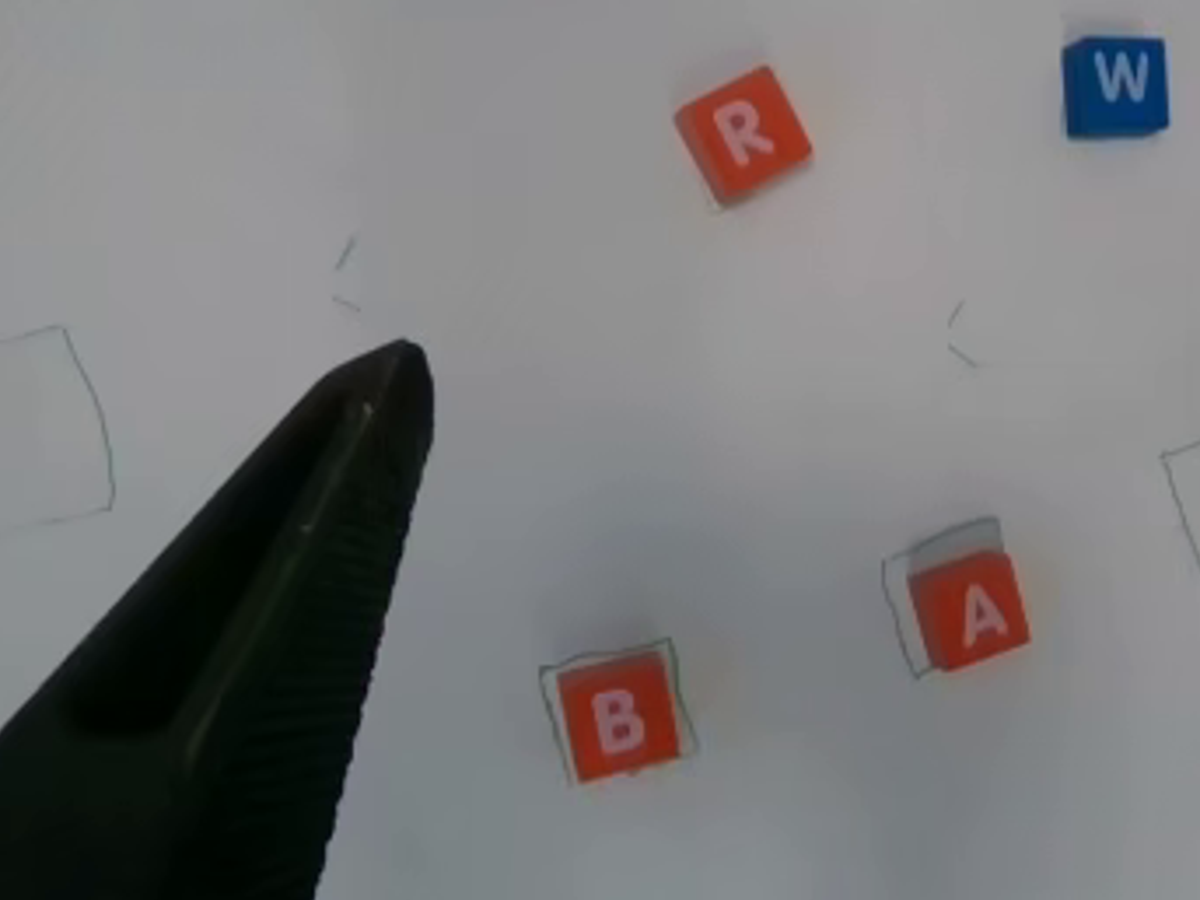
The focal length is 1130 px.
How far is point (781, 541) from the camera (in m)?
0.347
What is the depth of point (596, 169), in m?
0.332
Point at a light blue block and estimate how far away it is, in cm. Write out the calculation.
Pixel: (1110, 64)
Opposite edges: (1064, 90), (1165, 82)
Size in the image = sqrt((1165 - 1064)^2 + (90 - 82)^2) = 101 px
Real size ≈ 3.3 cm
Distance = focal length * real size / size in the image = 1130 * 3.3 / 101 = 36.9 cm
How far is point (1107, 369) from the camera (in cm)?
37.7
